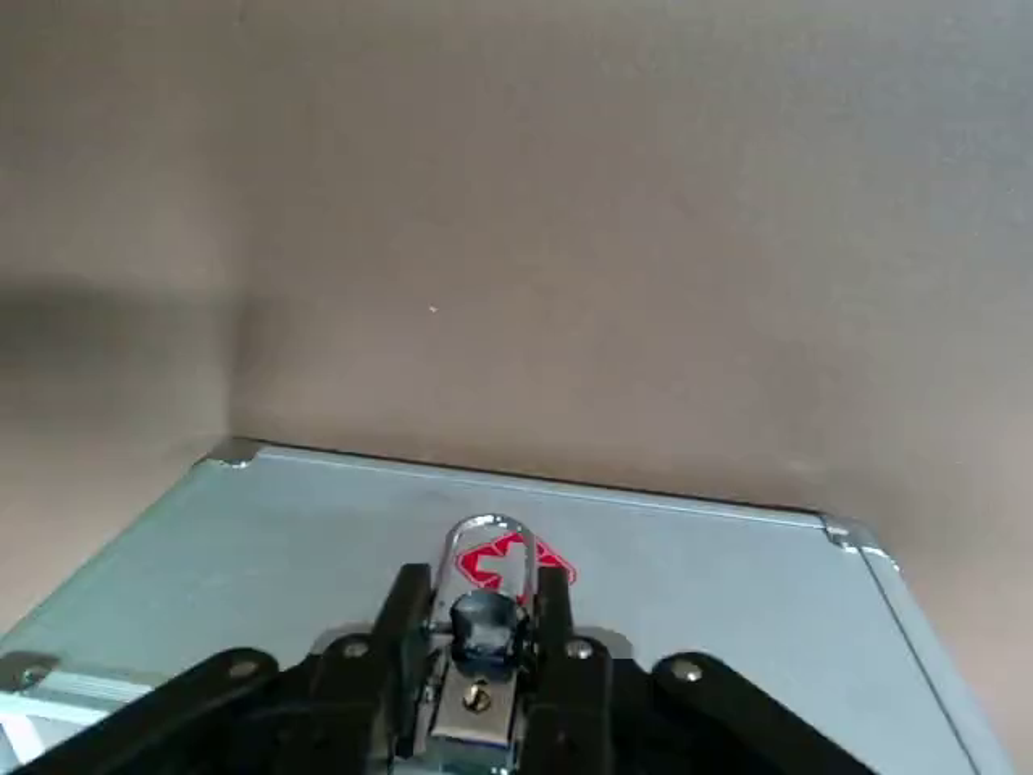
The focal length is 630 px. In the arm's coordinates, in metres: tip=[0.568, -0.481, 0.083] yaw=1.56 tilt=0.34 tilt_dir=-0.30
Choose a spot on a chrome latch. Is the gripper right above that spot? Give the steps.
Chrome latch: pixel (476, 698)
Where the gripper would land: (486, 599)
Gap right in the image ≈ 0.003 m
Gap up in the image ≈ 0.004 m
Image right, in the arm's axes = (cos(yaw), sin(yaw)) = (cos(1.56), sin(1.56)) = (0.011, 1.000)
Image up, in the arm's axes = (-sin(yaw), cos(yaw)) = (-1.000, 0.011)
Move = gap right * image right + gap up * image up = 0.003 * (0.011, 1.000) + 0.004 * (-1.000, 0.011) = (-0.004, 0.003) m
Goal = tip + move = (0.568, -0.481) + (-0.004, 0.003) = (0.564, -0.478) m
Distance to move = sqrt((-0.004)^2 + 0.003^2) = 0.005 m
Lined up (within 0.02 m)? 0.005 < 0.02, so yes
